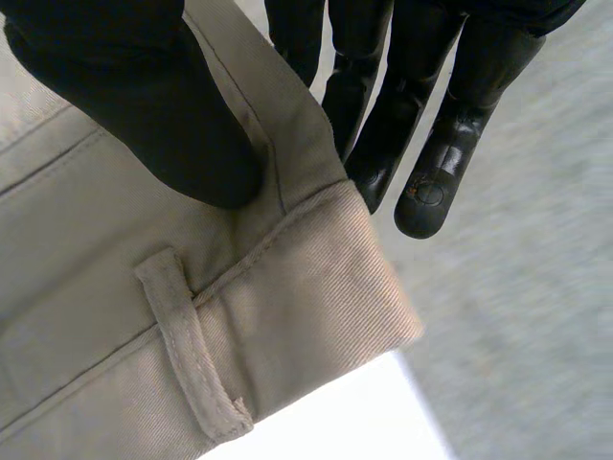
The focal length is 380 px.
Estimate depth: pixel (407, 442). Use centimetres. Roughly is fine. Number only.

57

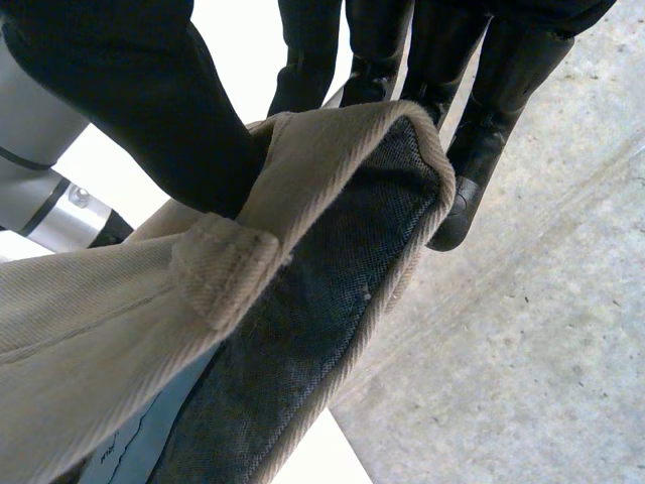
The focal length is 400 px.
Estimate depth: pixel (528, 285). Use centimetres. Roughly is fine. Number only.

69

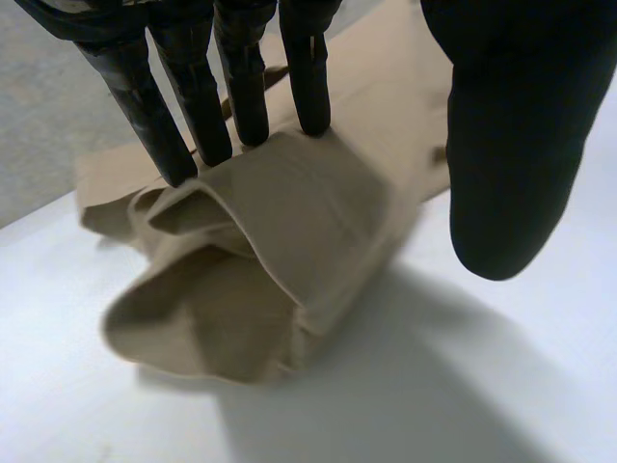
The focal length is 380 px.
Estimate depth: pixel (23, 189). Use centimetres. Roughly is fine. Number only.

58

